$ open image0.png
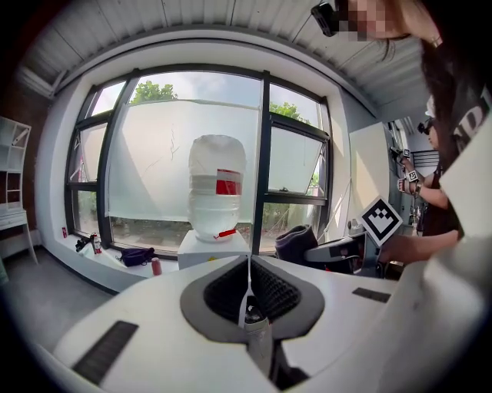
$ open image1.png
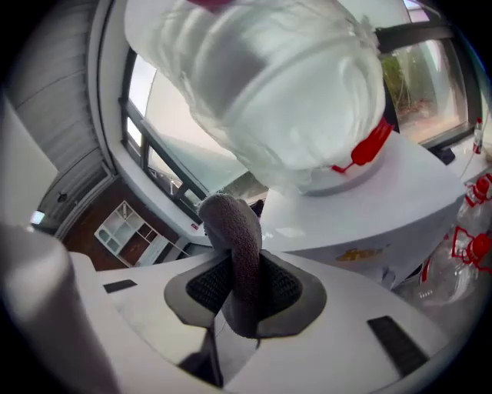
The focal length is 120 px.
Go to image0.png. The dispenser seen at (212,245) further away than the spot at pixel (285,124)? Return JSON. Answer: {"value": false}
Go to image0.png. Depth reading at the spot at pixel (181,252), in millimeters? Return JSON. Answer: {"value_mm": 394}
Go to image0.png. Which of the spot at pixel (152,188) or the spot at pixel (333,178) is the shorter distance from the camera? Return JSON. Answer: {"value": "spot at pixel (152,188)"}
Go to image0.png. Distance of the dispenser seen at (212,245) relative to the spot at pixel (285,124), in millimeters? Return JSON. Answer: {"value_mm": 1302}
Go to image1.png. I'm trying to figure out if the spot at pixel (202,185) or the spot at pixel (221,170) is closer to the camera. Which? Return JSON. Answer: {"value": "spot at pixel (221,170)"}
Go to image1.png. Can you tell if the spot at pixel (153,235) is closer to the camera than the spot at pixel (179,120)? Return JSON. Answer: {"value": false}
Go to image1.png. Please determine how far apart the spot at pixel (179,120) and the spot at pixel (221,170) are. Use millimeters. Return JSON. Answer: {"value_mm": 603}
